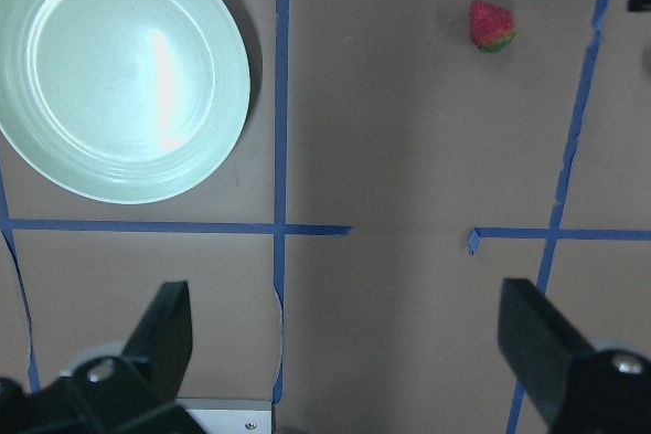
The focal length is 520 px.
On which side, left or right, of the fingers is the strawberry at pixel (492,30)?
I'd say right.
left or right to line up w/ the pale green plate at pixel (115,69)?
Left for the pale green plate at pixel (115,69).
Along the approach vector, what's the offset from the TCP to the strawberry at pixel (492,30) (cm)?
I'd say 23.4 centimeters.
